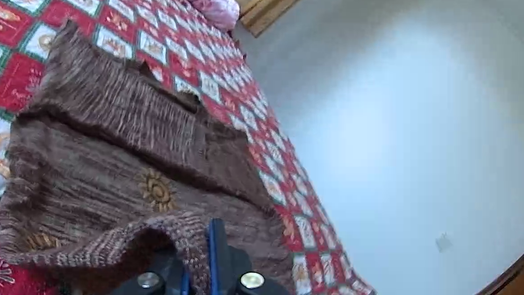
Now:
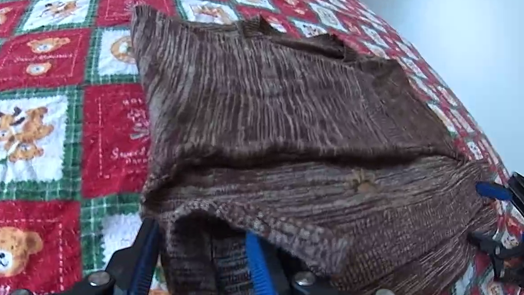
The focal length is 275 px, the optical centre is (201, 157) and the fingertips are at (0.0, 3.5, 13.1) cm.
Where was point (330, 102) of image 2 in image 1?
[159, 129]
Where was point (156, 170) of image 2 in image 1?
[29, 105]
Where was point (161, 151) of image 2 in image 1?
[37, 98]
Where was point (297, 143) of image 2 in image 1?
[117, 133]
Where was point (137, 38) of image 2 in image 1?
[57, 39]
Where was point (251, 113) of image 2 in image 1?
[98, 108]
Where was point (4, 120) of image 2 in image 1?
out of view
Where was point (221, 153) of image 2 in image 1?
[66, 114]
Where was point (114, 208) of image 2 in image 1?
[0, 114]
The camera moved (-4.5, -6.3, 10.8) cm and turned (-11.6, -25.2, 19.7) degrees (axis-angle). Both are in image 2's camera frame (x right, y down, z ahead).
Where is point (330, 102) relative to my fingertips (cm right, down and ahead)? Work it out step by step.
Match in image 1: (159, 129)
Lens distortion: too large to triangulate
Depth ≈ 24.0 cm
Right of the camera ≈ 12.4 cm
Down from the camera ≈ -5.2 cm
Offset = (right, down, depth) - fingertips = (12.4, -5.2, 24.0) - (0.0, 3.5, 13.1) = (12.4, -8.7, 10.9) cm
Between the fingers? no
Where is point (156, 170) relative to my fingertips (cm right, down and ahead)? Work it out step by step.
Match in image 1: (29, 105)
Lens distortion: large, but it has little effect on this depth
Without the rotation = (29, 105) rotated by (11.6, 25.2, -19.7) degrees = (148, 94)
Parallax in y = 94 - 170 = -76 px
Pixels from centre = 94 - 157 = -63 px
Depth = (focal length × move down - pixels from centre × move ahead) / parallax = (275 × (-6.3) - (-63) × 10.8) / (-76) = (-1732.5 - (-680.4)) / (-76) = -1052.1 / (-76) = 13.8 cm
Right of the camera = (x - centre x) × depth / focal length = (156 - 201) × 13.8 / 275 = -2.3 cm
Down from the camera = (y - centre y) × depth / focal length = (170 - 157) × 13.8 / 275 = 0.7 cm
Offset = (right, down, depth) - fingertips = (-2.3, 0.7, 13.8) - (0.0, 3.5, 13.1) = (-2.3, -2.8, 0.7) cm
Between the fingers? no
